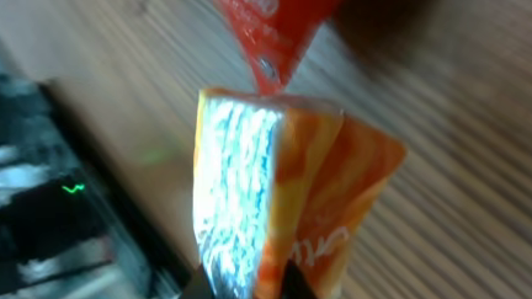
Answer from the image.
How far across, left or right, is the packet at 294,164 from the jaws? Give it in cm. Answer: right 0.9 cm
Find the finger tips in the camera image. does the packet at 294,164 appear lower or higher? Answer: higher
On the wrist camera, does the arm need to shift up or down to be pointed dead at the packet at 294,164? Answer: up
